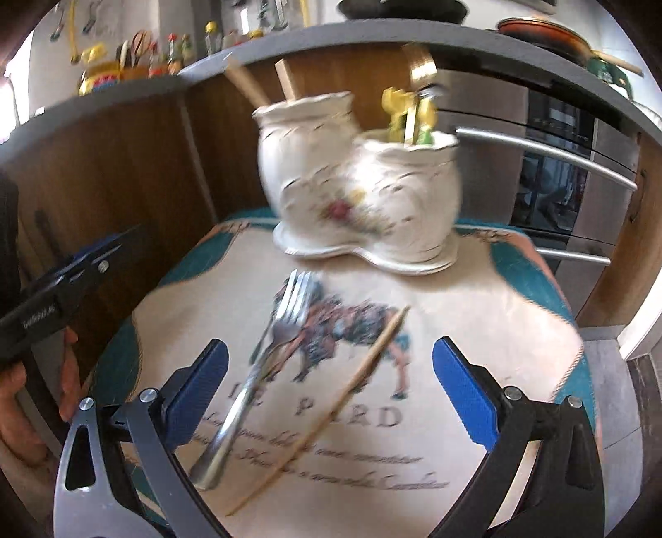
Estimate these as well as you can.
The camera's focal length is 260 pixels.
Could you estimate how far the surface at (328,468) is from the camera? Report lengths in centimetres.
10.9 centimetres.
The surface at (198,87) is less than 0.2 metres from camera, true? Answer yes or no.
No.
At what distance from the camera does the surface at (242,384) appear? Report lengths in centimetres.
15.7 centimetres.
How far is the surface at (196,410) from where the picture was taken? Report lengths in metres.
0.069 metres.
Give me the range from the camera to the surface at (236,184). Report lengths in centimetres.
52.0 centimetres.
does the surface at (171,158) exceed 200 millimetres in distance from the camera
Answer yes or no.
Yes.
